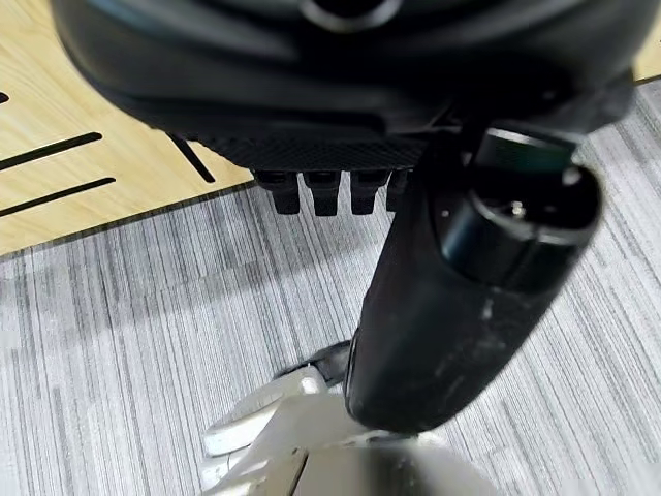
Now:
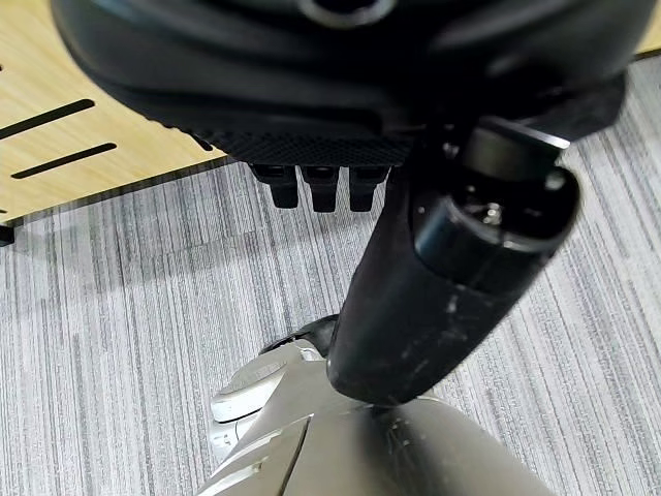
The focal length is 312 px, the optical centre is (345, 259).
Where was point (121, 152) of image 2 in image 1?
[119, 186]
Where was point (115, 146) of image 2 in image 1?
[114, 180]
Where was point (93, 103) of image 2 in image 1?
[100, 136]
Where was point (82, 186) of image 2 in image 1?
[67, 223]
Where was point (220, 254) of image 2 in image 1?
[220, 287]
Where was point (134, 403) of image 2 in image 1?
[131, 458]
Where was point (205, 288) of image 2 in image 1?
[205, 324]
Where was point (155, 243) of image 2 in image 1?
[146, 280]
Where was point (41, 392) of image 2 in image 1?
[18, 456]
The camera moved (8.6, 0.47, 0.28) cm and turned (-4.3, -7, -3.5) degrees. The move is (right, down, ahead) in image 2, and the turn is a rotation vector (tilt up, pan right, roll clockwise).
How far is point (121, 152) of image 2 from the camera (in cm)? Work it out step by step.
Match in image 1: (119, 186)
Lens distortion: small
Corrected for the turn = (119, 186) rotated by (4.3, 7, 3.5) degrees = (174, 155)
Shift in x = 174 - 121 = 53 px
Pixels from centre = 174 - 345 = -171 px
Depth = (focal length × move right - pixels from centre × move ahead) / shift = (312 × 8.6 - (-171) × 0.28) / 53 = (2683.2 - (-47.88)) / 53 = 2731.08 / 53 = 51.5 cm
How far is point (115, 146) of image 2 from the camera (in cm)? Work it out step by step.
Match in image 1: (114, 180)
Lens distortion: small
Corrected for the turn = (114, 180) rotated by (4.3, 7, 3.5) degrees = (169, 149)
Shift in x = 169 - 115 = 54 px
Pixels from centre = 169 - 345 = -176 px
Depth = (focal length × move right - pixels from centre × move ahead) / shift = (312 × 8.6 - (-176) × 0.28) / 54 = (2683.2 - (-49.28)) / 54 = 2732.48 / 54 = 50.6 cm
